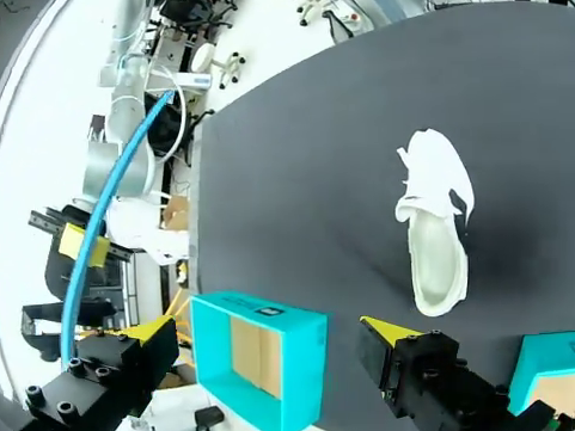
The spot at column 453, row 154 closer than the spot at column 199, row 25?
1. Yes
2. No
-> 1. Yes
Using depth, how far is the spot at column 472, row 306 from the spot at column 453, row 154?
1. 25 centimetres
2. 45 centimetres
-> 1. 25 centimetres
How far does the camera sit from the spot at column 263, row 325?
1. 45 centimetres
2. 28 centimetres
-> 1. 45 centimetres
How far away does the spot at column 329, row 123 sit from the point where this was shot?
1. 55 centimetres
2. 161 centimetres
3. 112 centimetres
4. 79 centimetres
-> 1. 55 centimetres
